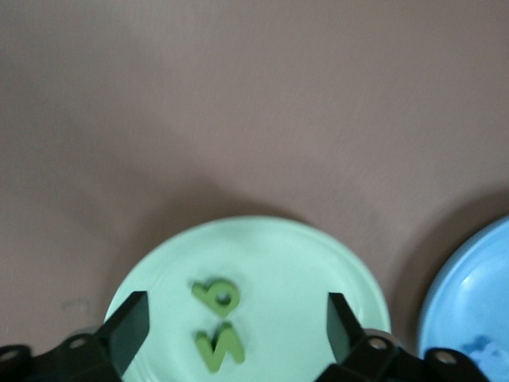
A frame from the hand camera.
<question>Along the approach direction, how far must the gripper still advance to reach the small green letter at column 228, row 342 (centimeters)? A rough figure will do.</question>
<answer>6 cm</answer>
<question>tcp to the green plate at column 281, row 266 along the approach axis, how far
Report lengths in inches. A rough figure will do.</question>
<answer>2 in</answer>
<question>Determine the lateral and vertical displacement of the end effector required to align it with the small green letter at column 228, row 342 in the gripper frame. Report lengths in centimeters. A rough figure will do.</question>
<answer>1 cm left / 5 cm down</answer>
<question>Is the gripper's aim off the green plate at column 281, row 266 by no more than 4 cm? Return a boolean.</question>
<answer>true</answer>
